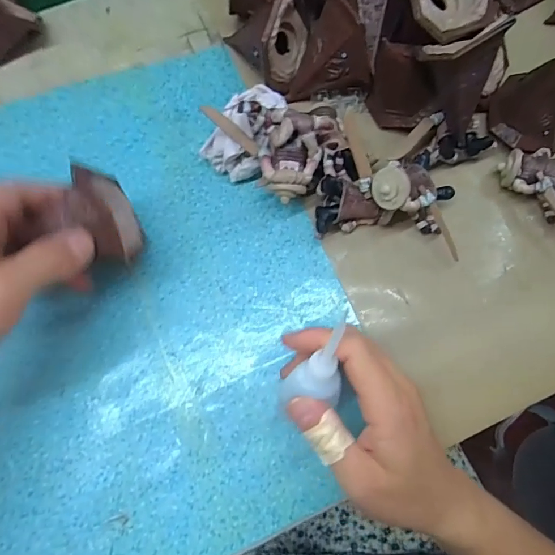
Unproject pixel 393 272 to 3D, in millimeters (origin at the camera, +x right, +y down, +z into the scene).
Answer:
(87, -3, 314)

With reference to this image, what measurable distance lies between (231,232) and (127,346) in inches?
4.27

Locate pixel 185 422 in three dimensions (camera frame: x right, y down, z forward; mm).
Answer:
(-61, 99, 295)

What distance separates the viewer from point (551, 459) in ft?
1.669

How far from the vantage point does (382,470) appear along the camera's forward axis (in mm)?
214

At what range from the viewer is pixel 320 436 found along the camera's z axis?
0.225 meters

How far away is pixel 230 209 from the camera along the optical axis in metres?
0.332

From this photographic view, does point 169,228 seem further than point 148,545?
Yes

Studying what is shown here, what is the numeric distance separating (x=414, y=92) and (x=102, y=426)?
1.030 feet

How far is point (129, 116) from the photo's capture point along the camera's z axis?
35.5 cm

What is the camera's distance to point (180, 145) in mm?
348

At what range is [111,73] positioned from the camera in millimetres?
367

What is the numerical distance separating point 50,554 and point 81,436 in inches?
2.86

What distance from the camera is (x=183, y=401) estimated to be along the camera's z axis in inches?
11.77

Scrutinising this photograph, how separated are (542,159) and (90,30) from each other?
1.208 feet

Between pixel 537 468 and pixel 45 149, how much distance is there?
0.626m

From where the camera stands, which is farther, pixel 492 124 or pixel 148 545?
pixel 492 124

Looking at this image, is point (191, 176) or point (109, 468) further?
point (191, 176)

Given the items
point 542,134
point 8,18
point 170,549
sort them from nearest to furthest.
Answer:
point 170,549, point 542,134, point 8,18

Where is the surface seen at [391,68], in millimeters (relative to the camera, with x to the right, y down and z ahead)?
(78, -140, 293)

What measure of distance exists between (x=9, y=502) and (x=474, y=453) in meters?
0.607

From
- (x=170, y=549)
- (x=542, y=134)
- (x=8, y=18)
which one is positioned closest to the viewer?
(x=170, y=549)

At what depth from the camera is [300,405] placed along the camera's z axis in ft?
0.761
